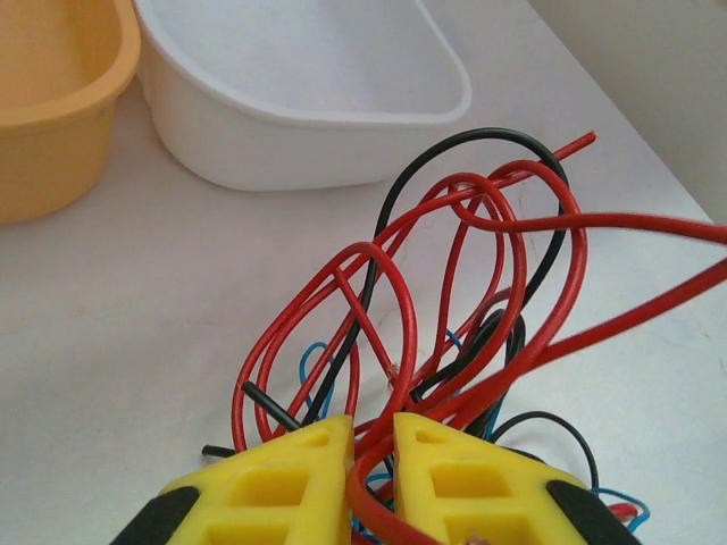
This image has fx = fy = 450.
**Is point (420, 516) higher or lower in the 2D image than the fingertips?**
lower

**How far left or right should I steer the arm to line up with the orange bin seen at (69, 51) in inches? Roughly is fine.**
6 to the left

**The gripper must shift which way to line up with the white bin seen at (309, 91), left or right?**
left

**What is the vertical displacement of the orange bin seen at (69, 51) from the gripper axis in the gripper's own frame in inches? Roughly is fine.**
3 up

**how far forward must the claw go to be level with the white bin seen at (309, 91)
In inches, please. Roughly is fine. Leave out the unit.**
9

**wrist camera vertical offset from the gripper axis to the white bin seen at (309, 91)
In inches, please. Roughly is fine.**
2 up

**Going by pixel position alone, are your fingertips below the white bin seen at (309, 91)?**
yes

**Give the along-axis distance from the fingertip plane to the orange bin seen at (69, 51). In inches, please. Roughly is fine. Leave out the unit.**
6

